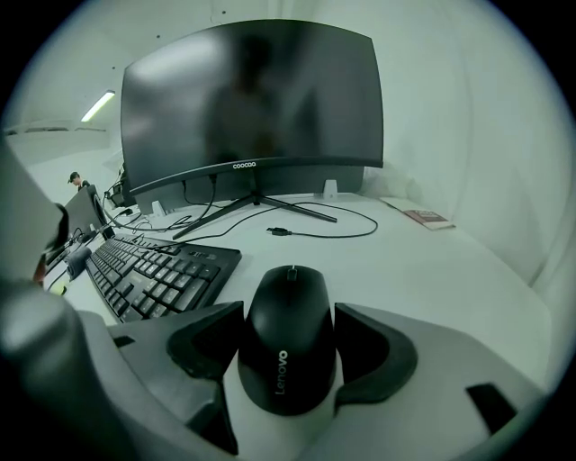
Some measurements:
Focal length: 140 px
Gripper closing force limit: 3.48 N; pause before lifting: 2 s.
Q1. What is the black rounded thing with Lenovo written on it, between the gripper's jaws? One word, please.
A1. Mouse

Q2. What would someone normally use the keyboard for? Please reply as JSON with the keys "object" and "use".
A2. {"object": "keyboard", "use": "typing text and commands into a computer"}

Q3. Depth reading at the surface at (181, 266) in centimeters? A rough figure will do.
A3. 13 cm

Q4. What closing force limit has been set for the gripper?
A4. 3.48 N

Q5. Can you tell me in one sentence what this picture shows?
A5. A gripper's jaws are closed around or positioned beside a black computer accessory on a white desk, with a keyboard, a cable and a curved monitor beyond it.

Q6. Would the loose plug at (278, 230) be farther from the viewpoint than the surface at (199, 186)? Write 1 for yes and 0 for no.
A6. 0

